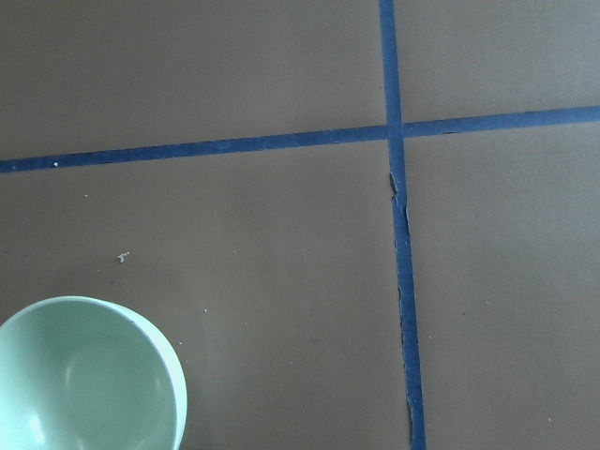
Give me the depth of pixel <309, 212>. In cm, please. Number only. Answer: 30.0
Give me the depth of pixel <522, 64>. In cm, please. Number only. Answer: 29.0
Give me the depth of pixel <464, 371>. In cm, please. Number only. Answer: 27.9
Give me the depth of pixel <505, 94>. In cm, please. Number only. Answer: 29.0
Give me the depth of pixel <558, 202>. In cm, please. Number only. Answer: 28.0
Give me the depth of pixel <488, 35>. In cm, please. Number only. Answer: 29.4
